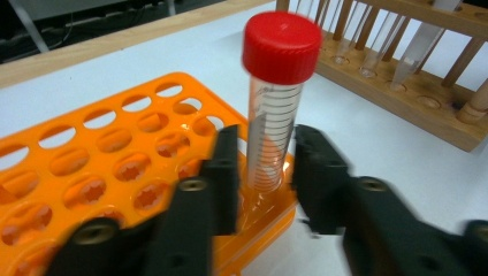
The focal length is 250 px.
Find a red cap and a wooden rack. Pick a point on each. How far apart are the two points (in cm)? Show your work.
Red cap: pixel (282, 36), depth ~ 5.5 cm
Wooden rack: pixel (427, 105), depth ~ 21.3 cm
Gap across the image ~ 15.0 cm
Depth gap = 21.3 - 5.5 = 15.8 cm
Distance = sqrt(gap across the image**2 + depth gap**2) = sqrt(15.0**2 + 15.8**2) = 21.8 cm
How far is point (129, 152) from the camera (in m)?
0.13
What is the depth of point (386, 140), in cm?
20.3
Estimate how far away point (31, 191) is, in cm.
11.4
